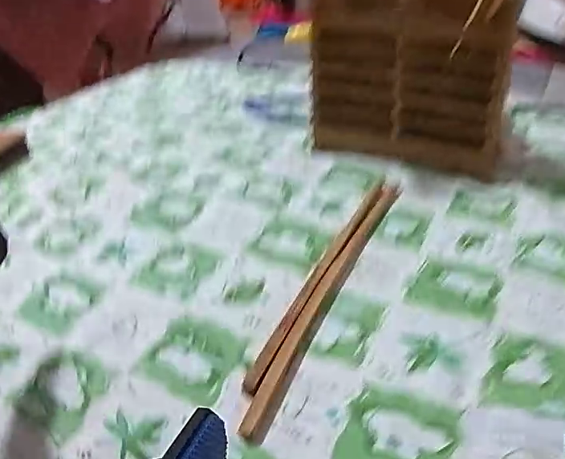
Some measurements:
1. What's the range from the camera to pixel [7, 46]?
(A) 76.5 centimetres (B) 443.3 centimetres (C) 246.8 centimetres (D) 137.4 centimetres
(D) 137.4 centimetres
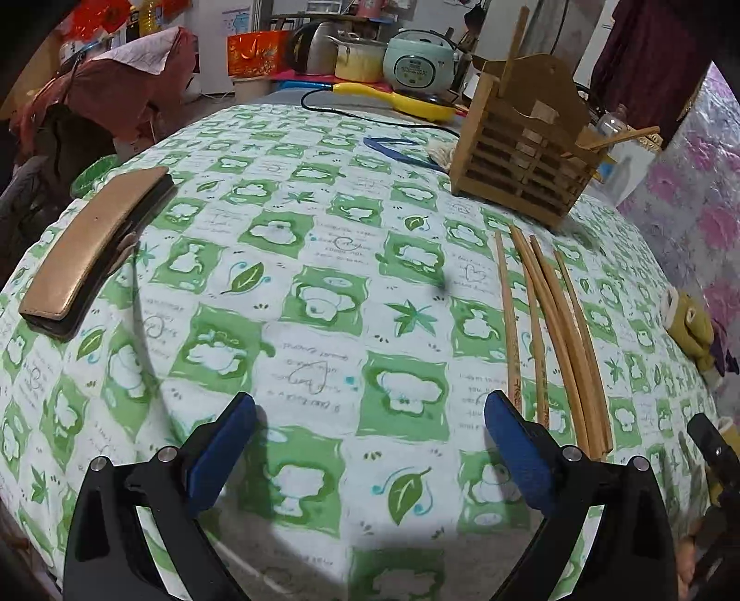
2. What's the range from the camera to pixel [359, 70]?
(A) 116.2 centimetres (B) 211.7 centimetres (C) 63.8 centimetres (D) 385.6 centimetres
(C) 63.8 centimetres
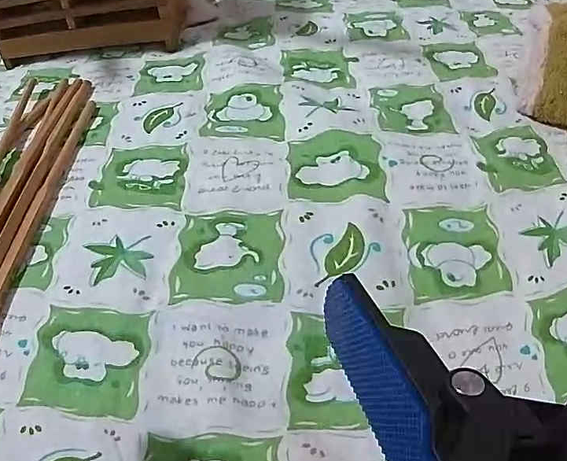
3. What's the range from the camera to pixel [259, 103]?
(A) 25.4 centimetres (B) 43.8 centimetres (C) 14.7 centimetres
(A) 25.4 centimetres
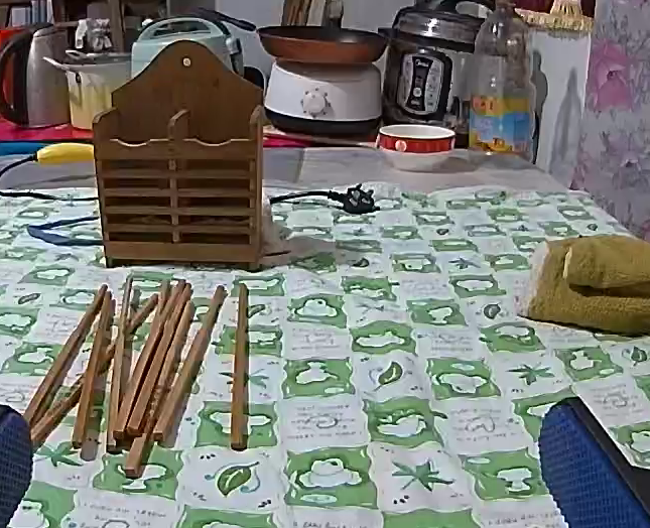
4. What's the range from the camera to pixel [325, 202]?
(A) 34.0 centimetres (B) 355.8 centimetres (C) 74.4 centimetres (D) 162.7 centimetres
(C) 74.4 centimetres
